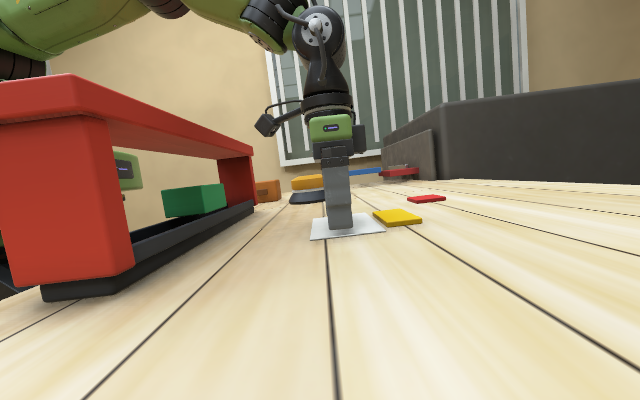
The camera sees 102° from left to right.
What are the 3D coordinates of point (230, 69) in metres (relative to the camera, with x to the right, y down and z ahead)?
(-0.637, -0.928, 1.860)

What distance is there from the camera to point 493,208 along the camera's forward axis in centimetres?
36.3

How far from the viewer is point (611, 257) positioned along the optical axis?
0.170 meters

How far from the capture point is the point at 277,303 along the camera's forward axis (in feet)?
0.535

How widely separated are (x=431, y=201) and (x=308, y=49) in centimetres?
32.9

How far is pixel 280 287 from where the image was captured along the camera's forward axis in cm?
18.6

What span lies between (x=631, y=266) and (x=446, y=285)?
0.356ft

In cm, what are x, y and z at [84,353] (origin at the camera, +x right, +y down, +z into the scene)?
(-12.1, 7.9, 13.4)

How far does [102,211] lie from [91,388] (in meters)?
0.129

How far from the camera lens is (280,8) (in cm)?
31.0

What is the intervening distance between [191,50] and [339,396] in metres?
2.278

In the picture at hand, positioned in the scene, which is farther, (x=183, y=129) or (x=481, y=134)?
(x=481, y=134)

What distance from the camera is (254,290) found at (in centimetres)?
18.7

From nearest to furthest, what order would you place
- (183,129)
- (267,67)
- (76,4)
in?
(183,129) → (76,4) → (267,67)

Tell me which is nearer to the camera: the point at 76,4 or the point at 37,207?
the point at 37,207

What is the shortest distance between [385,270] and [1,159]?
291 mm

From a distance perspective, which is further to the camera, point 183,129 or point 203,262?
point 183,129

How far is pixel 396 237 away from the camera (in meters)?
0.278

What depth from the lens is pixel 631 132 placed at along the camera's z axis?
904mm

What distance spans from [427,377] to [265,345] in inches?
2.78

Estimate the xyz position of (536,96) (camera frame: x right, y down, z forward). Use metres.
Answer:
(0.739, -0.353, 0.892)

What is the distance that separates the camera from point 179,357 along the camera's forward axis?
0.122 meters

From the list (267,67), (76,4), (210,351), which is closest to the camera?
(210,351)
